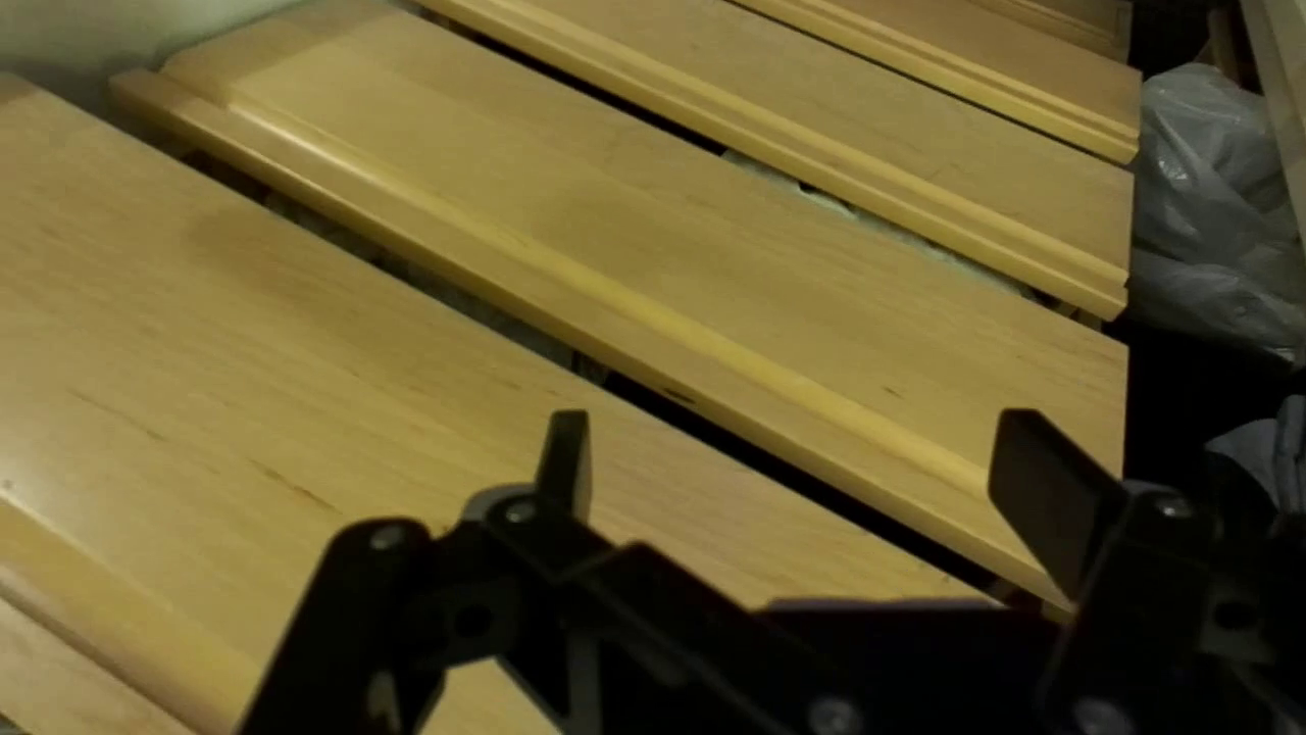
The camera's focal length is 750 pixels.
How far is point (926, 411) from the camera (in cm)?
39.3
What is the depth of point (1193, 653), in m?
0.081
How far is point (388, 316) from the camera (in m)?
0.332
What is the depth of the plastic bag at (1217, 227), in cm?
81.9
